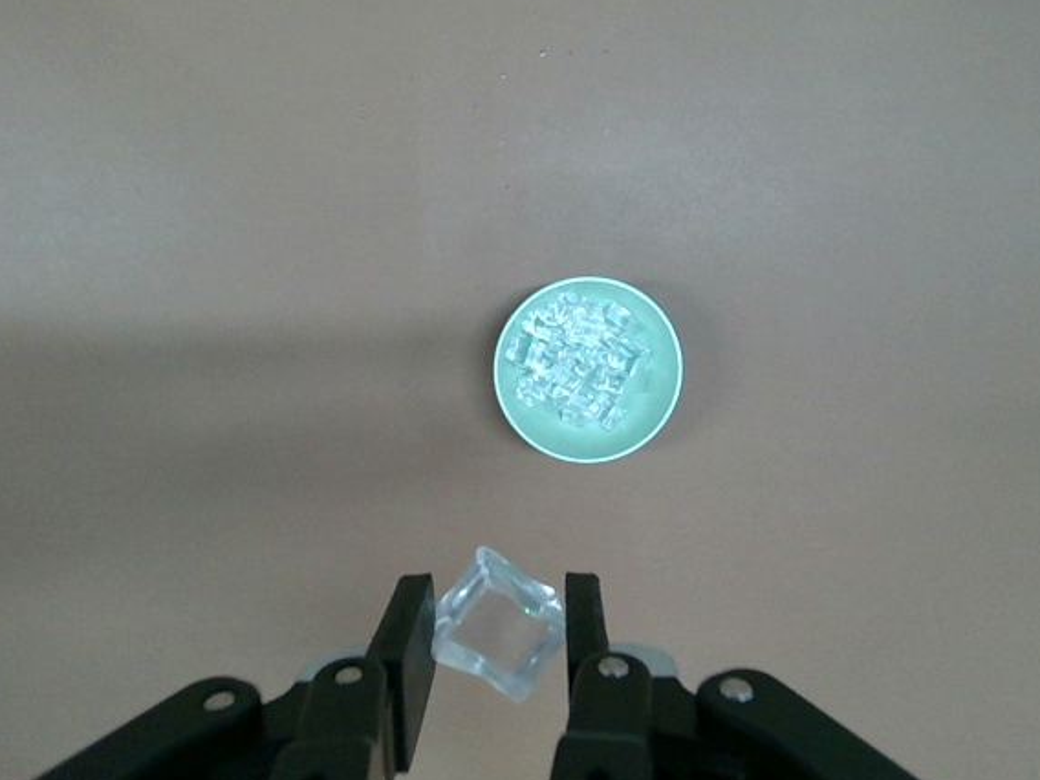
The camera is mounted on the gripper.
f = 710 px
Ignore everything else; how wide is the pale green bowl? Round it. 14 cm
